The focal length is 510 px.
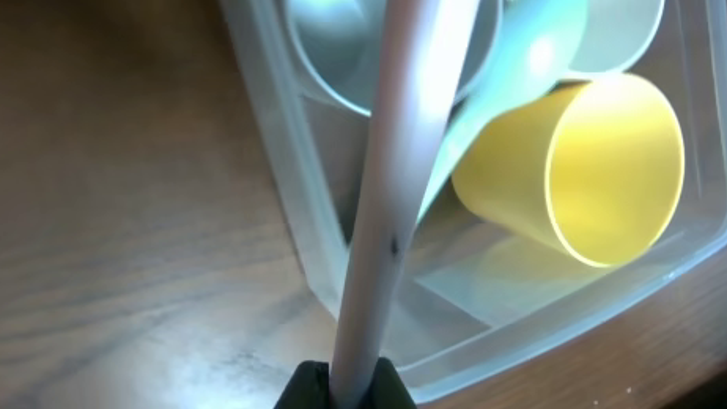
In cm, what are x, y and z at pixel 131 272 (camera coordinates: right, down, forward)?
(-10.3, 3.0, 21.9)

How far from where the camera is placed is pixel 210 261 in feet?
0.765

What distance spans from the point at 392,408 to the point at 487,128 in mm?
184

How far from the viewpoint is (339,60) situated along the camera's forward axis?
24.4 centimetres

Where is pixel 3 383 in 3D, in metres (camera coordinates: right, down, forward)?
(-0.150, 0.075, 0.202)

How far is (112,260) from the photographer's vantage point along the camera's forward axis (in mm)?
215

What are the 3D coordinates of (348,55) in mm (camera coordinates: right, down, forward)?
(-8, -71, 244)

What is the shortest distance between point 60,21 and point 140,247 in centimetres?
9.9

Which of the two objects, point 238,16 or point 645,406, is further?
point 645,406

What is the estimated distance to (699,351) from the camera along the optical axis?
0.388 meters

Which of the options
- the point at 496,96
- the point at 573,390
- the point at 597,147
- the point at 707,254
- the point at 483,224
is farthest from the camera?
the point at 573,390

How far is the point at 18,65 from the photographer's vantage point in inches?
7.63

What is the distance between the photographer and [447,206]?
11.04 inches

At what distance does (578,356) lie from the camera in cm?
33.8

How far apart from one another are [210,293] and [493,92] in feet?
0.498

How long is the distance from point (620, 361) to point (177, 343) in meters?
0.291

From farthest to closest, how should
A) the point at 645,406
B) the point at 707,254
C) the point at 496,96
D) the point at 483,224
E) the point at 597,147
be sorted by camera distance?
the point at 645,406 > the point at 483,224 > the point at 597,147 > the point at 707,254 > the point at 496,96

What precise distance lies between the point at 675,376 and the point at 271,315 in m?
0.309

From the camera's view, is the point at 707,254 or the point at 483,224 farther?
the point at 483,224

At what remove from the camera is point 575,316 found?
20.0cm

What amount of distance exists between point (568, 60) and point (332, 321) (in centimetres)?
16.2

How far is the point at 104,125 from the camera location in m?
0.209

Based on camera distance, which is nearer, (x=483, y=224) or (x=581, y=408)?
(x=483, y=224)
